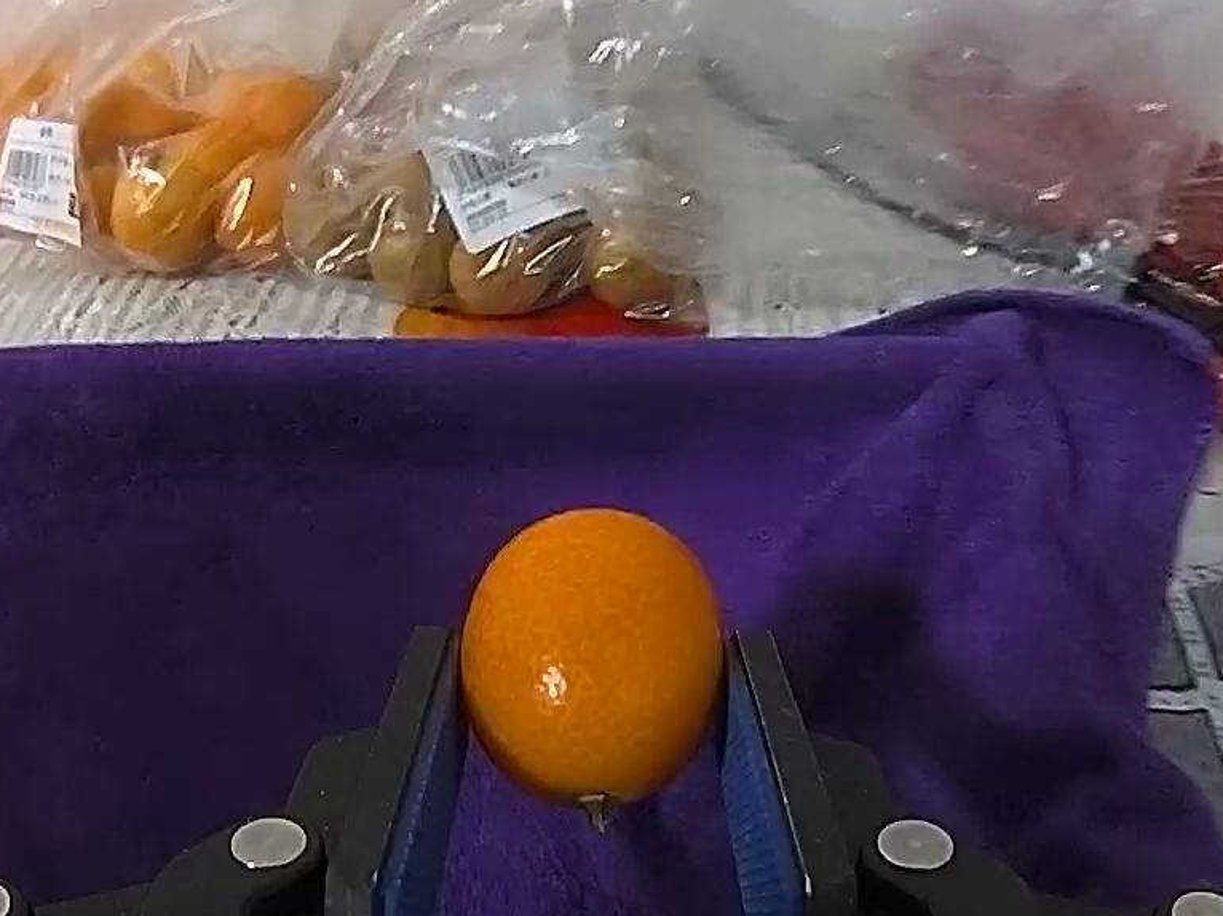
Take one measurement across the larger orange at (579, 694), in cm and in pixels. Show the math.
Real size ~ 3.5 cm
Opposite edges: (545, 796), (639, 516)
Size in the image = sqrt((639 - 545)**2 + (796 - 516)**2) = 295 px
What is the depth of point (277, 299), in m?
0.268
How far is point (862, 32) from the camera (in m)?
0.196
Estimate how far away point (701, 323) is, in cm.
25.1
